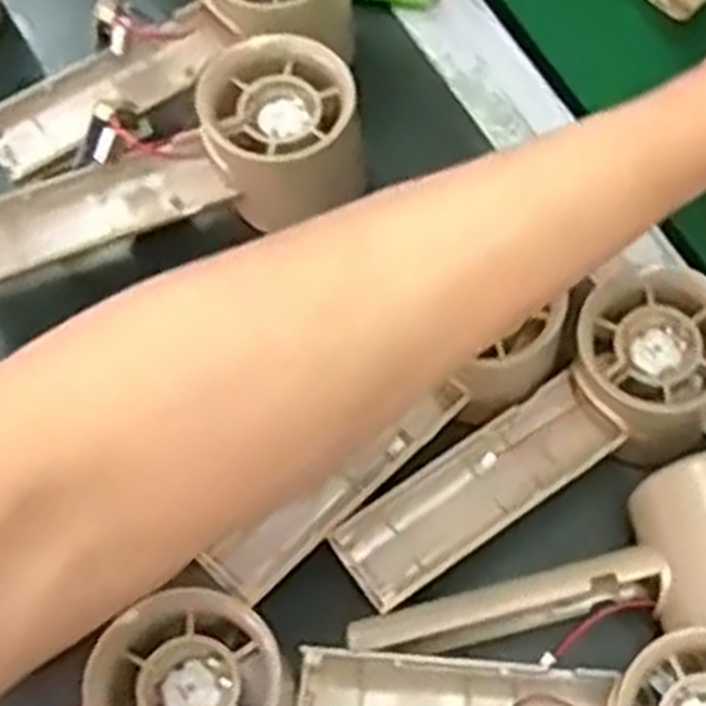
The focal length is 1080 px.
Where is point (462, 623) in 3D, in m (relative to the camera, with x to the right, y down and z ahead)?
(0.036, 0.089, 0.347)

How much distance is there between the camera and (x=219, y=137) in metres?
0.43

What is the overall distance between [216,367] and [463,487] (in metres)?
0.14

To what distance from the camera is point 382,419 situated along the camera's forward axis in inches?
11.98

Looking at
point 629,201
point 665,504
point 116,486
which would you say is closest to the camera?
point 116,486

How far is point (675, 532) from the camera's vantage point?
1.105 feet

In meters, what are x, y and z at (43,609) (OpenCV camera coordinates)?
(-0.070, 0.060, 0.259)

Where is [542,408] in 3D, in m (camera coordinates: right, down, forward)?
(0.067, 0.020, 0.378)

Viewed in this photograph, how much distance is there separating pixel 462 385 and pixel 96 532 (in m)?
0.16

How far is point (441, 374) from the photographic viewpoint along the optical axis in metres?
0.31

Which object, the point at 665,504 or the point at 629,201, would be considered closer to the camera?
the point at 629,201

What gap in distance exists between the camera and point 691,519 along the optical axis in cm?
33.5

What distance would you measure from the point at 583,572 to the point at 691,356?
0.09m

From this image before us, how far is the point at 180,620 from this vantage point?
0.34 metres

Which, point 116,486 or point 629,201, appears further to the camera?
point 629,201

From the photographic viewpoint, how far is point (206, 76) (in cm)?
42.6

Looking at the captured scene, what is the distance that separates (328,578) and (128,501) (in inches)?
4.57

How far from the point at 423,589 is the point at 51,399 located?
15.0 cm

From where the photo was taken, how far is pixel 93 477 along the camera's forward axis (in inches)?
10.23

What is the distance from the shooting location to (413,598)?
35.6cm

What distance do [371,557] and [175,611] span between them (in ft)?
0.22

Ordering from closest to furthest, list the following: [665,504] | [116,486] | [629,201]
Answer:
[116,486] < [629,201] < [665,504]
